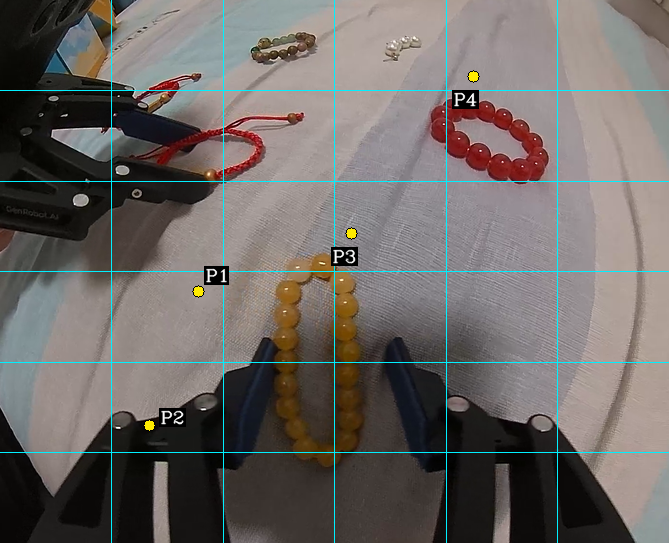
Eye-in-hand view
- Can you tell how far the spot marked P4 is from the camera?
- about 6.9 in
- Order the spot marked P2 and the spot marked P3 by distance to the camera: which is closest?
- the spot marked P2
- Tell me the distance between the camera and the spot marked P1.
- about 5.0 in
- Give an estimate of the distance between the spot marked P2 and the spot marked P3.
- about 4.3 in
